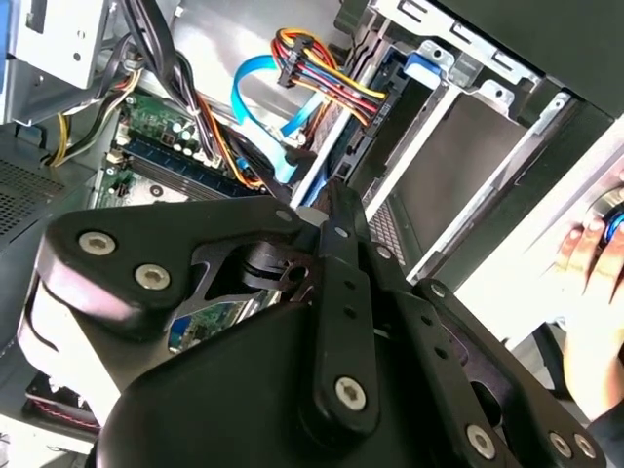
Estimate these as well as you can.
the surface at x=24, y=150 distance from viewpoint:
342 millimeters.
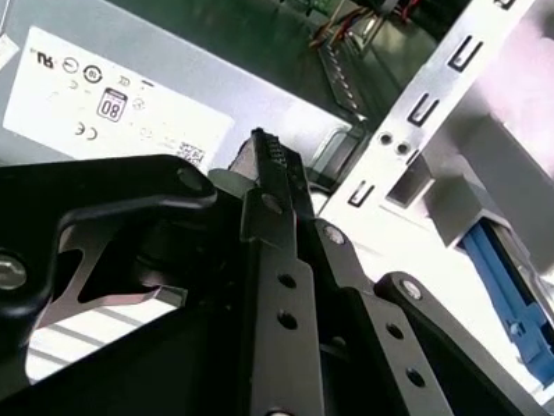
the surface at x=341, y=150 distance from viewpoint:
211 millimeters.
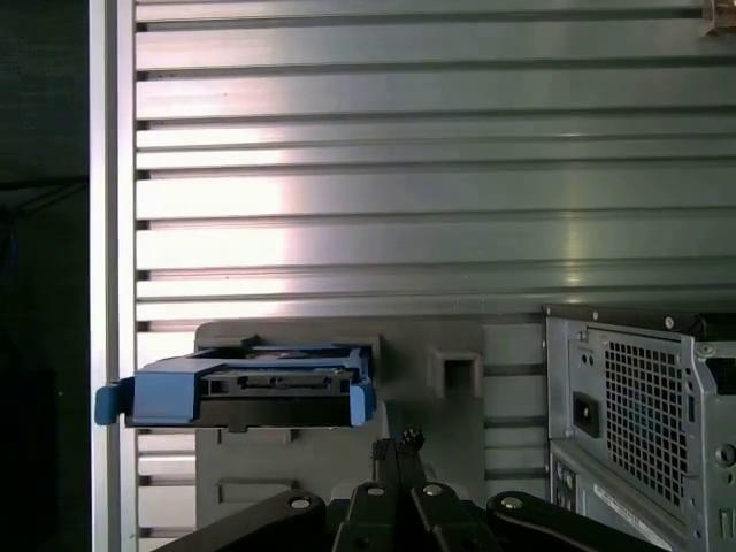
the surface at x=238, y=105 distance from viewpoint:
357 millimeters.
